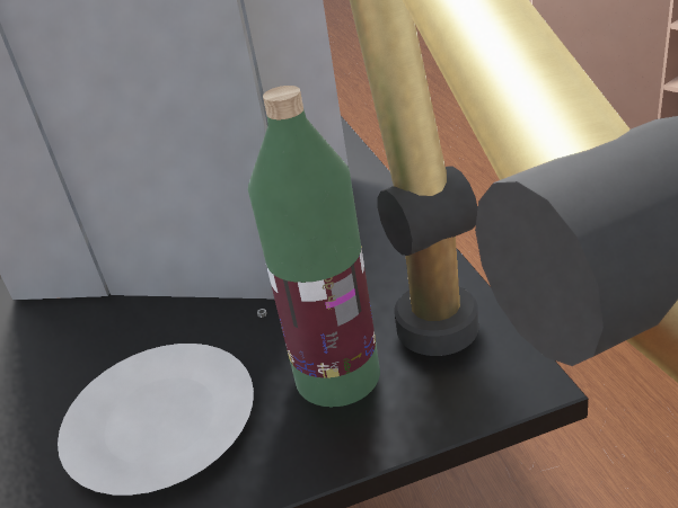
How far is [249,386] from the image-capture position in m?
0.727

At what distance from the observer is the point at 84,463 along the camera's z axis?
679 millimetres

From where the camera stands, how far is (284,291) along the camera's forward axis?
2.089ft

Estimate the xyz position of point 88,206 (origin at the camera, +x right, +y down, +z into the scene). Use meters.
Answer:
(-0.292, -0.055, 0.837)

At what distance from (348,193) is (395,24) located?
149mm

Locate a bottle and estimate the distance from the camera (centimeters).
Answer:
(314, 256), 60.5 centimeters

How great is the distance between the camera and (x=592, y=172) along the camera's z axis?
0.749ft

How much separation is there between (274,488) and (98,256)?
1.295ft

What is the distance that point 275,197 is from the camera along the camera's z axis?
1.898 feet

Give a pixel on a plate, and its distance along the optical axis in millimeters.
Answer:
(155, 419), 723 millimeters

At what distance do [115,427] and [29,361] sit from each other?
0.181m

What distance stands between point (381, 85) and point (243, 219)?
0.251 metres

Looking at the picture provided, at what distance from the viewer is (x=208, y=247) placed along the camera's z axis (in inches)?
32.90

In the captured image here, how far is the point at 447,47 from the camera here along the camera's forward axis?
323 millimetres

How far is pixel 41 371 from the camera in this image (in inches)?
32.09

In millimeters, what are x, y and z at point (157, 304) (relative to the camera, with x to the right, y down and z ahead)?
(-223, 62, 886)
